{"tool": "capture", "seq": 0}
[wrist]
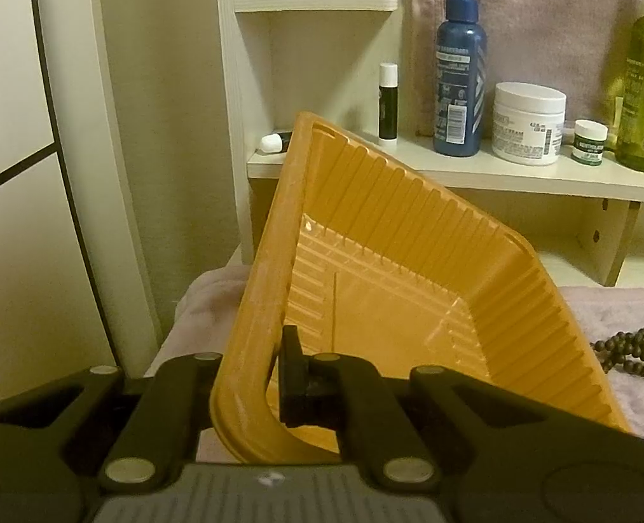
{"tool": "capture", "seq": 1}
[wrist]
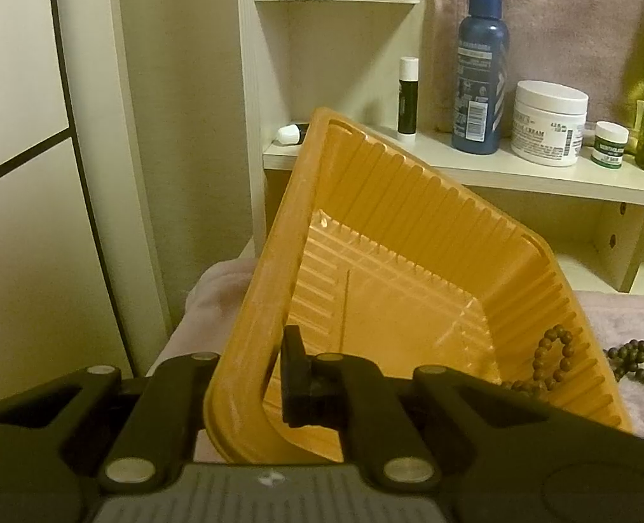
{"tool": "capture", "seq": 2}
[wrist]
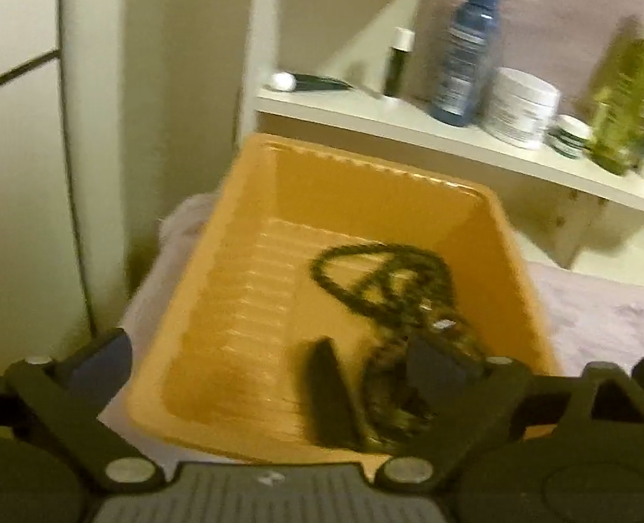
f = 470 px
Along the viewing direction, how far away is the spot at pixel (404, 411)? About 27.5 cm.
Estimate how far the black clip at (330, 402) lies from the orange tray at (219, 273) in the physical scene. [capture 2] Around 10.1 cm, point to point.
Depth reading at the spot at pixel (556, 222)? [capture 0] That's 48.5 cm.
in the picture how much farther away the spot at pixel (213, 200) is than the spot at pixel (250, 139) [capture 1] About 16.8 cm further away.
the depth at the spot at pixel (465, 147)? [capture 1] 38.1 cm.
